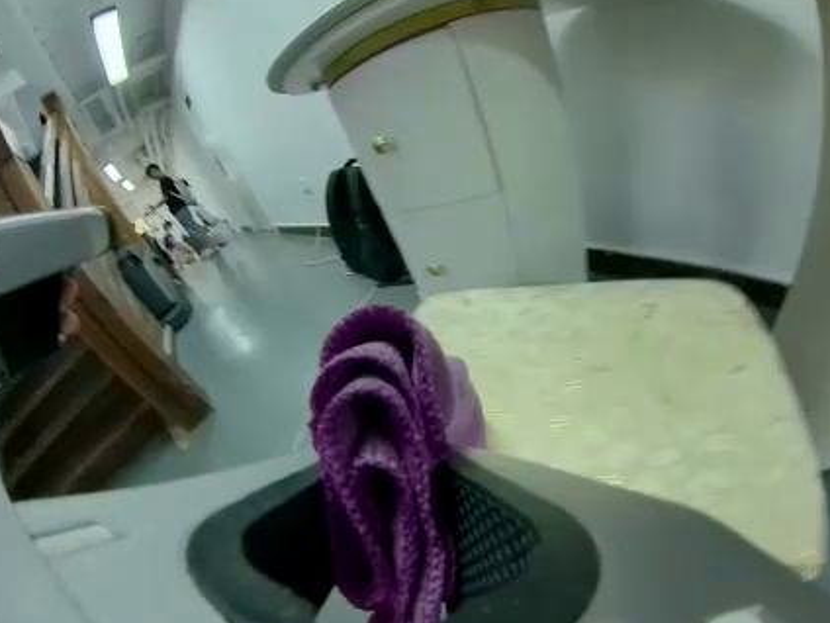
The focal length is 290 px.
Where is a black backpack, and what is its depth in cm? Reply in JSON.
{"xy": [365, 241], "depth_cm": 125.2}
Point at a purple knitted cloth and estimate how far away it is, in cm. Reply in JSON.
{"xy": [396, 406], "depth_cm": 7.1}
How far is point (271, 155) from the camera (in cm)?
197.3
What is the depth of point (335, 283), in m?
1.52
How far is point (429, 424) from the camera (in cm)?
7.6
